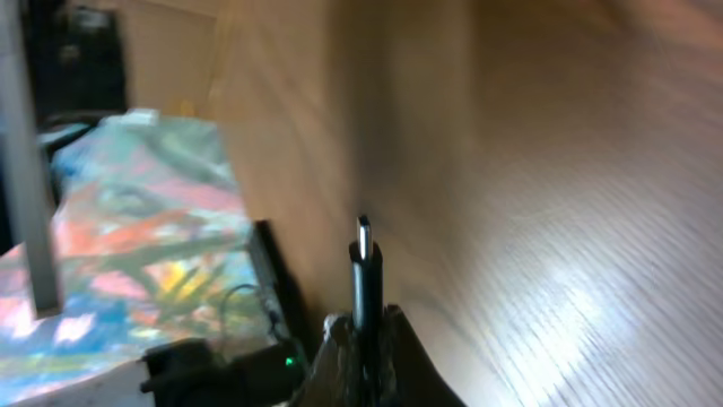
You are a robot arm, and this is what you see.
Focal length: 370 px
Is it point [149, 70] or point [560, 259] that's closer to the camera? point [560, 259]
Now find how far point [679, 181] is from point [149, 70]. 75.6 centimetres
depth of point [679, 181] 15.2 centimetres
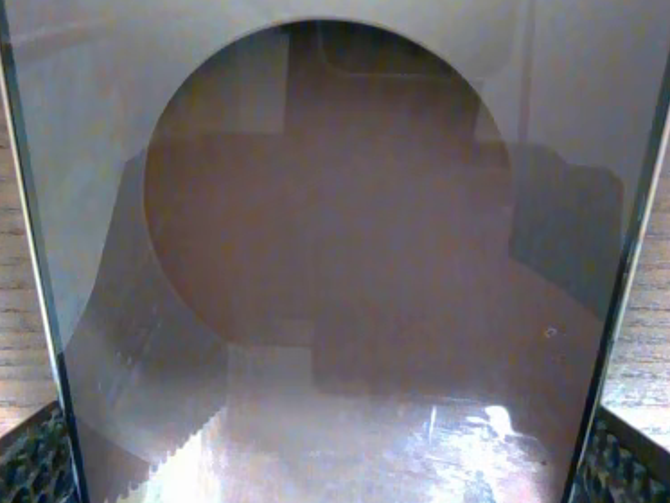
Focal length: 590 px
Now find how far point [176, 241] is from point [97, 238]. 1.1 centimetres
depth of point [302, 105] 7.1 centimetres
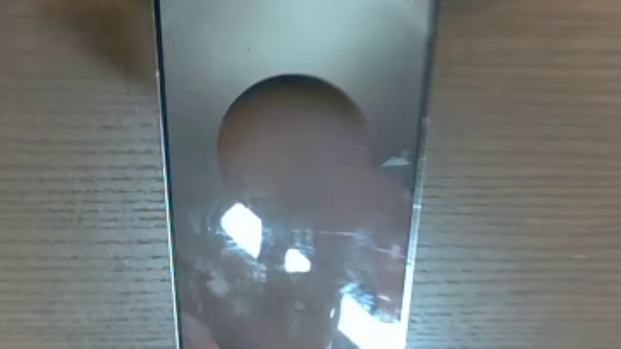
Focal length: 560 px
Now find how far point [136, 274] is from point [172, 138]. 5.4 centimetres
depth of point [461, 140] 18.1 centimetres
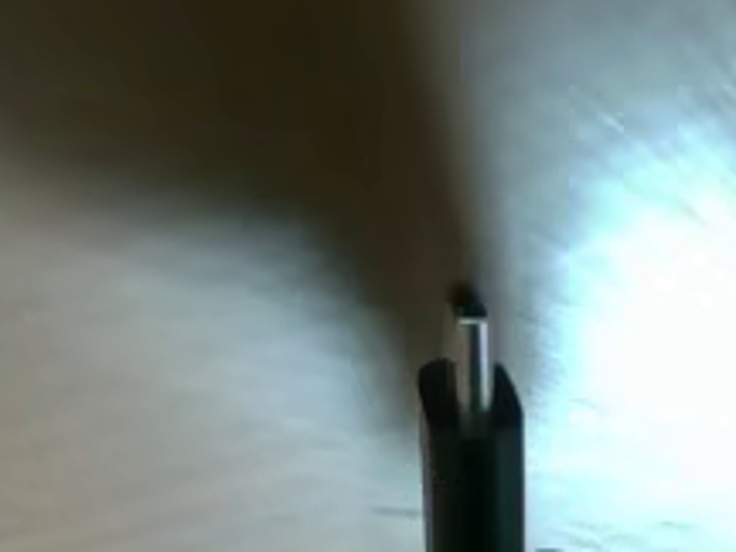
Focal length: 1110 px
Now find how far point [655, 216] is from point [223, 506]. 5.7 centimetres
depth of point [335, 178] 9.9 centimetres
